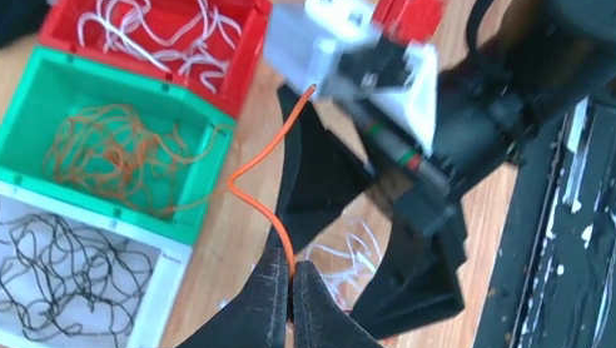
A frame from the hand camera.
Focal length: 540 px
1. What's the depth to pixel x=55, y=178, in millimeters? Format: JSON
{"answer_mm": 498}
2. I want the one farther from the camera, pixel x=461, y=36 or pixel x=460, y=169. Format: JSON
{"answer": "pixel x=461, y=36"}
3. Could you estimate how far pixel x=610, y=210 is from the camera, in millimeters? Format: JSON
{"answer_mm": 511}
4. Check whether the distance from the camera to pixel x=203, y=313 exceeds 200 mm. Format: JSON
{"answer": true}
5. Could you estimate how far pixel x=88, y=142 is from the camera, in millimeters? Format: JSON
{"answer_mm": 511}
